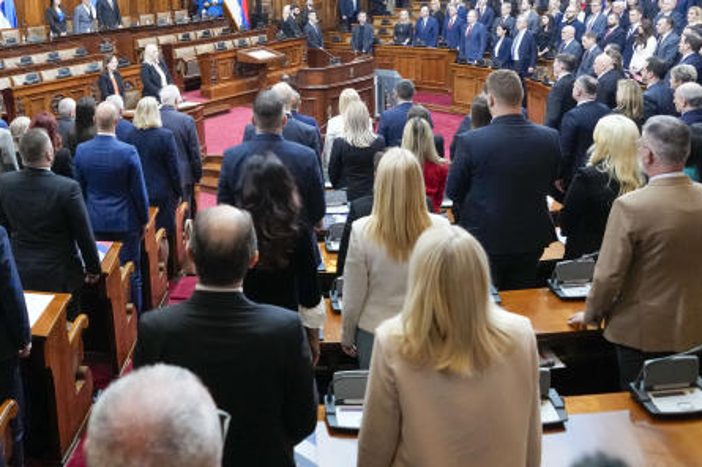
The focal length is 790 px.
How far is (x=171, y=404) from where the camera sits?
3.78 feet

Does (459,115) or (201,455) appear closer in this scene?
(201,455)

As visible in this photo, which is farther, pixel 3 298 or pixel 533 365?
pixel 3 298

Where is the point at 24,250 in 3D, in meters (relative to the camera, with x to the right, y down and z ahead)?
(-1.52, 0.09, 3.53)

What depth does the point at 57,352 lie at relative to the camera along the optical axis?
340 cm

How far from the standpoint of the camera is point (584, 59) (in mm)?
9588

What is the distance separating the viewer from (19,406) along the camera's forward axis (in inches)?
123

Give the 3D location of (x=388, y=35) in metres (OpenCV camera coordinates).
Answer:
(0.73, -3.91, 15.46)

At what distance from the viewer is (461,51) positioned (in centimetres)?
1292

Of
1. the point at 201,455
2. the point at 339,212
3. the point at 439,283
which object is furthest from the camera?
the point at 339,212

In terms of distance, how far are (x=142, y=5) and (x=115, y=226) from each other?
424 inches

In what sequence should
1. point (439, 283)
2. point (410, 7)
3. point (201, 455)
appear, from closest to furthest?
point (201, 455) → point (439, 283) → point (410, 7)

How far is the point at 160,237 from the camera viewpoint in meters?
5.22

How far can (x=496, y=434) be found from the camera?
6.29 ft

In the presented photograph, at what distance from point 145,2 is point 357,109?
11091 millimetres

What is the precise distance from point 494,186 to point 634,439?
141 cm

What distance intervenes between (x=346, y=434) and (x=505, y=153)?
166cm

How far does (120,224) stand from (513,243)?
2.11 meters

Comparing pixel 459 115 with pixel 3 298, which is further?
pixel 459 115

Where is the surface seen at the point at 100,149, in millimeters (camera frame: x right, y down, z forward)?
(-1407, -465, 4240)

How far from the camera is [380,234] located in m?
2.75

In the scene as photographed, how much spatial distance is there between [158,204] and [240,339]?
3.51m

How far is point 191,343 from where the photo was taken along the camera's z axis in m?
1.98
